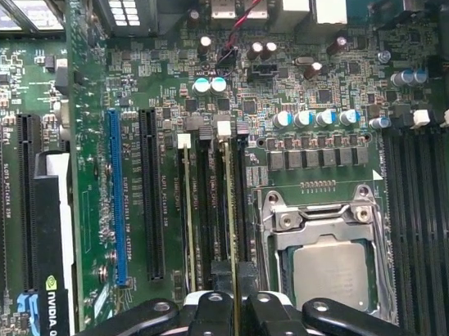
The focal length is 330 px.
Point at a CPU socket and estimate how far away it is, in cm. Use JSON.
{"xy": [330, 257], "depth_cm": 18.1}
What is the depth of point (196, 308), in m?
0.110
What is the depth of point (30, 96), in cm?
17.2
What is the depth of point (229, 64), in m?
0.183
